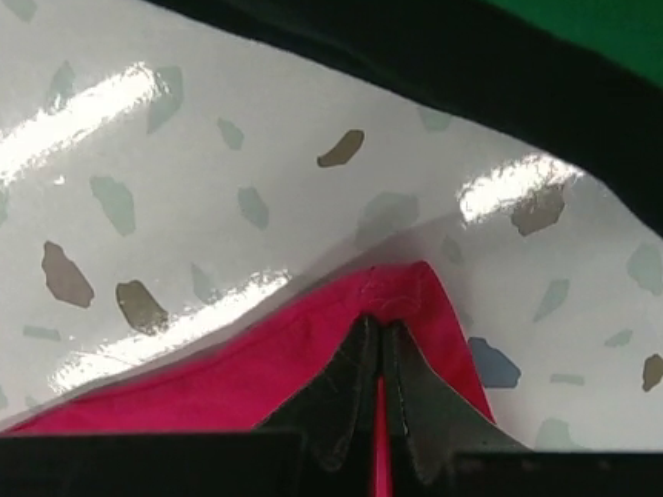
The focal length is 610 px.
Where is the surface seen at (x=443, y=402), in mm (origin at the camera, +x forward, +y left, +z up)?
(90, -17, -23)

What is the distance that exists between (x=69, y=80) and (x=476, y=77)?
0.099 meters

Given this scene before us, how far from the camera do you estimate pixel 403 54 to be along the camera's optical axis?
13.5 centimetres

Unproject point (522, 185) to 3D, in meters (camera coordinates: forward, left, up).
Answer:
(0.156, -0.050, 0.017)

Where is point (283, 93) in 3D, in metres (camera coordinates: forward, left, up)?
(0.153, 0.012, 0.038)

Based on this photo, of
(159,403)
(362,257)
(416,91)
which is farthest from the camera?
(159,403)

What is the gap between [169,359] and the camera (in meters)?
0.185

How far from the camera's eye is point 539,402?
18.1cm

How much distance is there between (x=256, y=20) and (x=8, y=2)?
6.0cm

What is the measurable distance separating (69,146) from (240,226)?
48 millimetres

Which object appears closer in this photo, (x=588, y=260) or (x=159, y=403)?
(x=588, y=260)

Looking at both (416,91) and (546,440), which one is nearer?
(416,91)

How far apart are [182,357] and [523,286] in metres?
0.102

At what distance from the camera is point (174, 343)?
18.3cm

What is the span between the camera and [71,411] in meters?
0.193

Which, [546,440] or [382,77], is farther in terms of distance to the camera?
[546,440]

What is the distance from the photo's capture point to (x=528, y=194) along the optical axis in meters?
0.156

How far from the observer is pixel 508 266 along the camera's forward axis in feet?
0.541

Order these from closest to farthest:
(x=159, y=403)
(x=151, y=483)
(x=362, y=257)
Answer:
(x=151, y=483), (x=362, y=257), (x=159, y=403)

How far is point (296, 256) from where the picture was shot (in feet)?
0.554

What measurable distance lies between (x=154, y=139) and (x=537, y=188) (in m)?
0.100

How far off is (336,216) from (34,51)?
84 millimetres

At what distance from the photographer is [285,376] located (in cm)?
18.2
